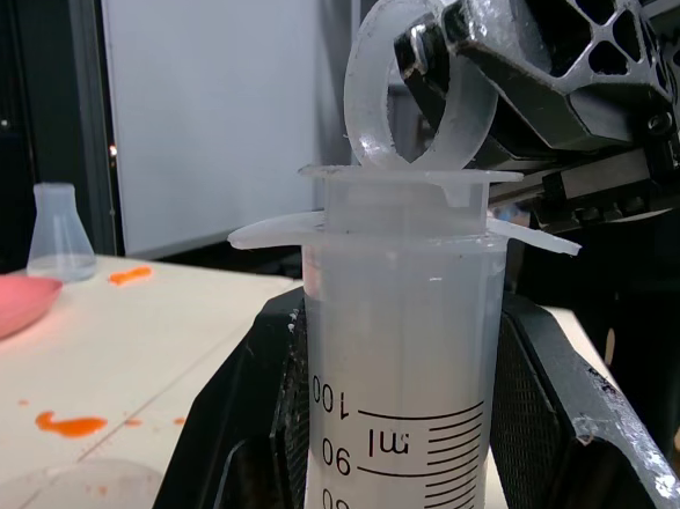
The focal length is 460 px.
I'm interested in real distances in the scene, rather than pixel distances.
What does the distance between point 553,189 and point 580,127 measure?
3.4cm

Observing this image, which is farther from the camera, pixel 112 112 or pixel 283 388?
pixel 112 112

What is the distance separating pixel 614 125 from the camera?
88 mm

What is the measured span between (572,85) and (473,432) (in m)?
0.060

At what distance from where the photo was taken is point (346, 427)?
76 millimetres

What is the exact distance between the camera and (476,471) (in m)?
0.082

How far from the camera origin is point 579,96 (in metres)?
0.076

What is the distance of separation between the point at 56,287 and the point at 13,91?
610 millimetres

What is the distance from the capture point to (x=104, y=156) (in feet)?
3.245

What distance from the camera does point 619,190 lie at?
0.103 meters

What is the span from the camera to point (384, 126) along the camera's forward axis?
81mm

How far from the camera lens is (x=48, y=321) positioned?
1.737 feet

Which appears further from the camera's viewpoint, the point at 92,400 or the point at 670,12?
the point at 92,400

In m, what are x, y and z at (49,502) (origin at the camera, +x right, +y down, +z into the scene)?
(-0.173, 0.149, 0.270)

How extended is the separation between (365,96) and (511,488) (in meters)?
0.072

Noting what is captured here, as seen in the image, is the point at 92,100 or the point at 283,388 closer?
the point at 283,388

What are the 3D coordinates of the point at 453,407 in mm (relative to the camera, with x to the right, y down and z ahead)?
(19, 25, 74)
